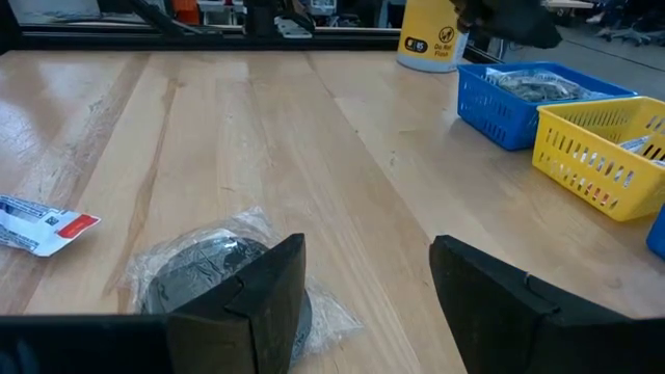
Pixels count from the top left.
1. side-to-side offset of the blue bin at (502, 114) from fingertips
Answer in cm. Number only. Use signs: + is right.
15.6
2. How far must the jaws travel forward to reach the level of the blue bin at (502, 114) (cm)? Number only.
24.9
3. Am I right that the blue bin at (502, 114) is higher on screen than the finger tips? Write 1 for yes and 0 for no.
1
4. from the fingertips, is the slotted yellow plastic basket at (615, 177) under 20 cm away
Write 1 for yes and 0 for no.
0
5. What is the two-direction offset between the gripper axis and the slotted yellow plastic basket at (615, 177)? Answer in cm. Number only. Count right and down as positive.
[19.7, 2.4]
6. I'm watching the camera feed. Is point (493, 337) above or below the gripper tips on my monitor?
below
